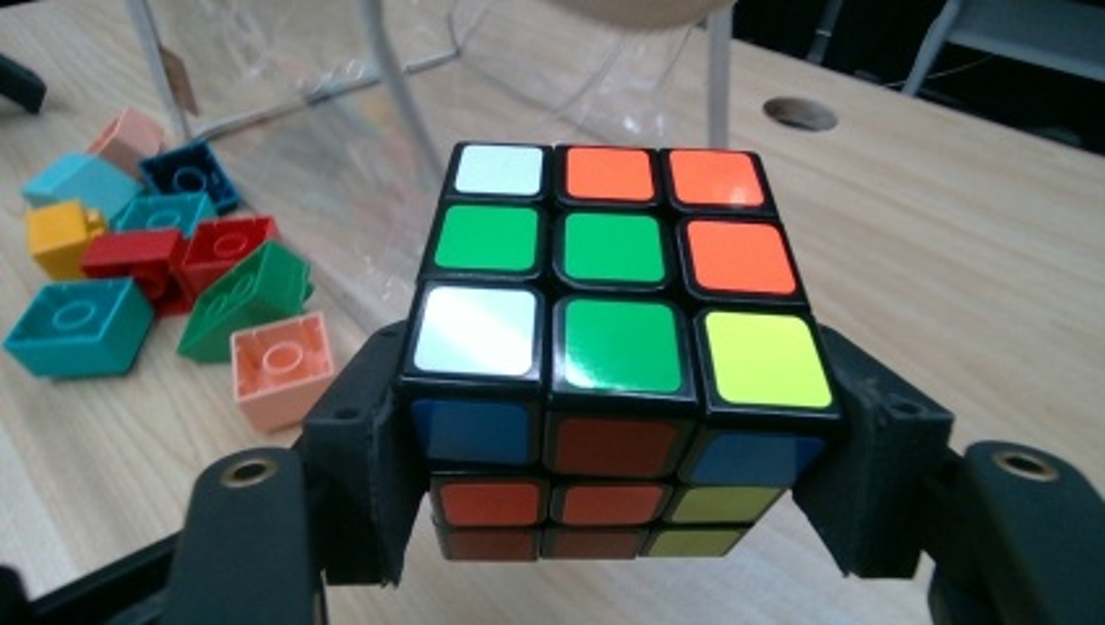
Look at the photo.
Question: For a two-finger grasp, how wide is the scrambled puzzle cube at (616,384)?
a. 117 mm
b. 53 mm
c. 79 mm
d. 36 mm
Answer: b

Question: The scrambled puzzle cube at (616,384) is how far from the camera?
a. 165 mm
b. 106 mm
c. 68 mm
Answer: c

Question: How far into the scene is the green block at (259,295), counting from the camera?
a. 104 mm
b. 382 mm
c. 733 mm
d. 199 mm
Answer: d

